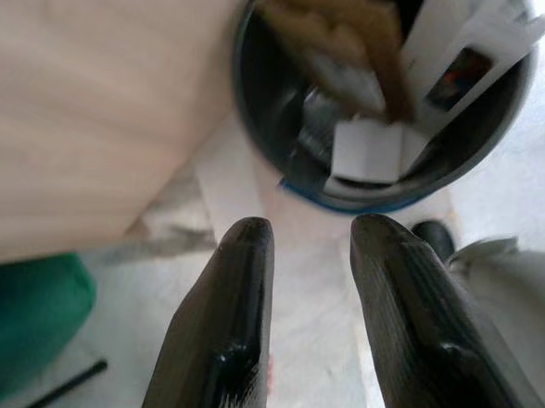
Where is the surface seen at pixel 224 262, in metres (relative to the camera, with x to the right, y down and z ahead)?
(-0.009, 0.011, 0.071)

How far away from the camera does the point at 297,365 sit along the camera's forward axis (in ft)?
2.167

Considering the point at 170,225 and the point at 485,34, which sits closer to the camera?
the point at 485,34

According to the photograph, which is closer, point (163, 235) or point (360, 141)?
point (360, 141)

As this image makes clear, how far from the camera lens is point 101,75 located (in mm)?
338

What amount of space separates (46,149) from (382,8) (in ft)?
1.159

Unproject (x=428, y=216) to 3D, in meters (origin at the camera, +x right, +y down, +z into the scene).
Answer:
(0.247, 0.019, 0.589)

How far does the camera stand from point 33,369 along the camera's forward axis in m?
0.834

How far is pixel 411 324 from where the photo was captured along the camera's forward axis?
60 millimetres

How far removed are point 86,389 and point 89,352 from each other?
91 millimetres

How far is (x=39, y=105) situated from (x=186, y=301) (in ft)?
1.043

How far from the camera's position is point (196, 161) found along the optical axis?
0.699 metres

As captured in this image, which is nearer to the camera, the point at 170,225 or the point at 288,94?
the point at 288,94

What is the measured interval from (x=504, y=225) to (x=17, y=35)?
624 millimetres

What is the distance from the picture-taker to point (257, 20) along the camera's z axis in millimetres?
433

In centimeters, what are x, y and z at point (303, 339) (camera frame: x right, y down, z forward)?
(5.4, 23.6, 65.7)

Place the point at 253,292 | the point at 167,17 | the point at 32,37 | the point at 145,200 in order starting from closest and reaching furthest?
the point at 253,292, the point at 32,37, the point at 167,17, the point at 145,200

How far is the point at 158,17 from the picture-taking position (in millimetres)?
332

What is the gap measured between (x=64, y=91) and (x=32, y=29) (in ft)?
0.231

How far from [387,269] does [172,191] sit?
68.2cm

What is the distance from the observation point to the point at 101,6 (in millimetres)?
280

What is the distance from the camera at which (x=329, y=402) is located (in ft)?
2.130

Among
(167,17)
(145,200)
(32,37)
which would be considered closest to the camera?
(32,37)
